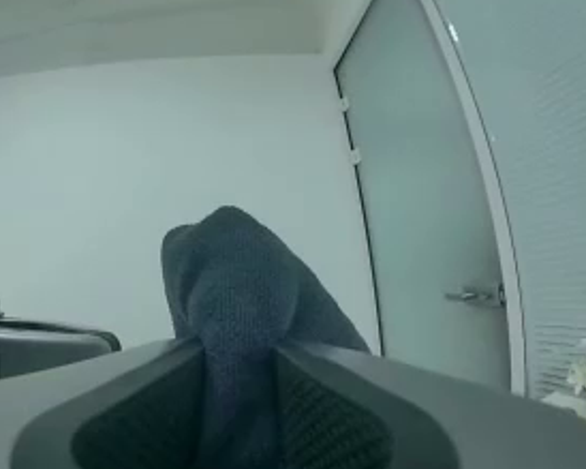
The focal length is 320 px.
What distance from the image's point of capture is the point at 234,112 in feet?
5.66

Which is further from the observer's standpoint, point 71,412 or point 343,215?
point 343,215

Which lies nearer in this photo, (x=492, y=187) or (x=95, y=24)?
(x=492, y=187)

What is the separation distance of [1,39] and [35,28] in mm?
299

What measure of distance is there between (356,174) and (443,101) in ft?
2.63

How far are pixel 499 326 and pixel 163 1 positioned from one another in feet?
8.49

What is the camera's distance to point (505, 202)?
88.0 cm

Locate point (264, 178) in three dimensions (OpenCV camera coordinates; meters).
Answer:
(-0.153, -0.298, 1.720)

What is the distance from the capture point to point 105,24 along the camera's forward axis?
5.466 feet

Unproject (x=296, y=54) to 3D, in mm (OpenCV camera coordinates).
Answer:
(48, -1133, 1857)

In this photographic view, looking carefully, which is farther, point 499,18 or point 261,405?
point 499,18

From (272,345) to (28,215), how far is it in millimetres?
1951

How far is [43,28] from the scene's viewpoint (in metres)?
1.56

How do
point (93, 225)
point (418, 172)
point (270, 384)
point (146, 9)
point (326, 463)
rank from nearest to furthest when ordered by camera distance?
point (326, 463) < point (270, 384) < point (418, 172) < point (93, 225) < point (146, 9)

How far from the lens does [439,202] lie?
118.0 centimetres

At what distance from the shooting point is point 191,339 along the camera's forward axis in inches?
4.17

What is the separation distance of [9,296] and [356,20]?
7.799 feet

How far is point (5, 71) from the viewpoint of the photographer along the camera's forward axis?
1.48 meters

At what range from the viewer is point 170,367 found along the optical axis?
88 mm

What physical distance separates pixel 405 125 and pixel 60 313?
1891 millimetres

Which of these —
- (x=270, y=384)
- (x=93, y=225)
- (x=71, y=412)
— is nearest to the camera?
(x=71, y=412)

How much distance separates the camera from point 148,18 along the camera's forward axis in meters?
1.73

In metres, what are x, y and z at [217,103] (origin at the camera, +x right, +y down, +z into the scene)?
(-0.427, -0.747, 1.712)
